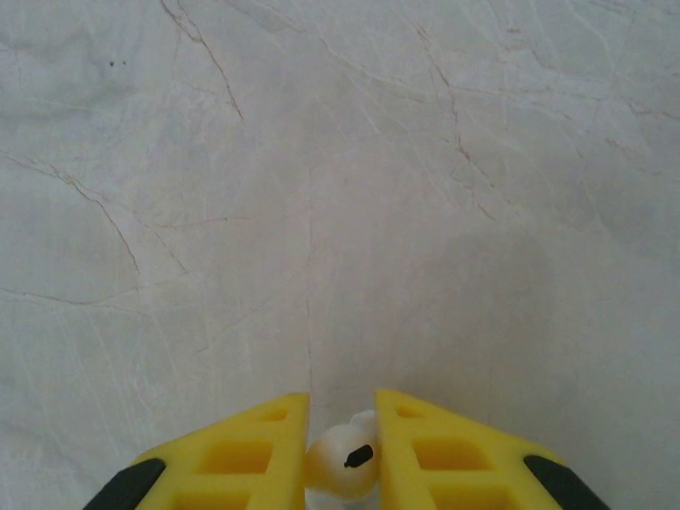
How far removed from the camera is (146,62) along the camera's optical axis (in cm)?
12.8

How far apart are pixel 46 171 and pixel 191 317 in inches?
2.97

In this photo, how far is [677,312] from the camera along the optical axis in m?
0.083

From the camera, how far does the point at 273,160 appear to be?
4.43 inches

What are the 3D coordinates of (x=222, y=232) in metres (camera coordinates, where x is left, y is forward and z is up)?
(0.031, 0.116, 0.007)

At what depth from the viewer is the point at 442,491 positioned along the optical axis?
2.24 inches

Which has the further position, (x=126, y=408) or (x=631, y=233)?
(x=126, y=408)

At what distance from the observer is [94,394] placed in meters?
0.127

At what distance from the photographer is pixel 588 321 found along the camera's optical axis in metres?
0.088

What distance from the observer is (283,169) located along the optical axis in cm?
11.1

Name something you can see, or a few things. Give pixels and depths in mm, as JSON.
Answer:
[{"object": "marble table", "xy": [319, 213], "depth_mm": 108}]

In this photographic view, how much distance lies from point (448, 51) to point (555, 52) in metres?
0.023

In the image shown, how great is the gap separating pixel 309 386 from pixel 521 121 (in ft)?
0.265

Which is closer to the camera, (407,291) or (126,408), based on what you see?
(407,291)

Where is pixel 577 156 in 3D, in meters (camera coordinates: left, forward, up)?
(-0.053, 0.090, 0.022)

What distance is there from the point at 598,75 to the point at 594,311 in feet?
0.167

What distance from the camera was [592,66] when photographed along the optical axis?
0.090 m

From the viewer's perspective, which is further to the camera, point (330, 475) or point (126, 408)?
point (126, 408)
